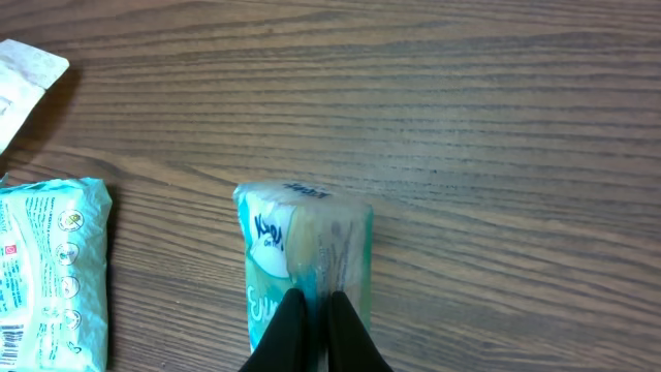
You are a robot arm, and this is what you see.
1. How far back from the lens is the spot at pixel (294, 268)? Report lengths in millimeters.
95 millimeters.
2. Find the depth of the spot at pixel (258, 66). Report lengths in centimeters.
22.6 centimeters.
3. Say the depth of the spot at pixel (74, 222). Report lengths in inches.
7.6 inches.
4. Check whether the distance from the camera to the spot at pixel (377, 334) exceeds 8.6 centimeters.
Yes.
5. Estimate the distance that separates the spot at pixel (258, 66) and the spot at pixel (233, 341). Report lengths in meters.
0.176 meters.
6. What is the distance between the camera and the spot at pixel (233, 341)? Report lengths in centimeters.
20.0 centimeters.
